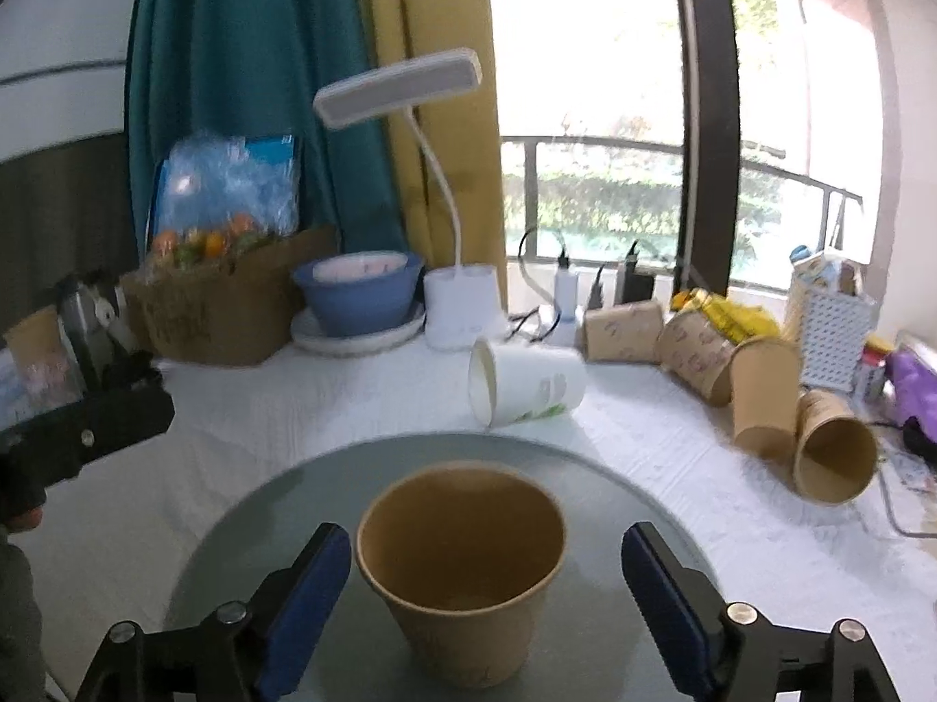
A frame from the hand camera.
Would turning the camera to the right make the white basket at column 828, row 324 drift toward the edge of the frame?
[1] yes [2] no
[2] no
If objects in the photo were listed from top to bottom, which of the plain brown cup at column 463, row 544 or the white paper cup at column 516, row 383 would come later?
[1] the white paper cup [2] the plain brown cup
[2] the plain brown cup
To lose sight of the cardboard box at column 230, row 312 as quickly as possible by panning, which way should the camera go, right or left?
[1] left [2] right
[2] right
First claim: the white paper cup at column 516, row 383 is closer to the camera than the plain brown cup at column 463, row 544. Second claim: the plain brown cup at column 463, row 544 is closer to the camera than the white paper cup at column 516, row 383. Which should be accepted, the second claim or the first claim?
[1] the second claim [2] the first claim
[1] the second claim
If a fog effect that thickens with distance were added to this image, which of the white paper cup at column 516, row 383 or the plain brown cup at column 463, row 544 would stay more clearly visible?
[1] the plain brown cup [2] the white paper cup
[1] the plain brown cup
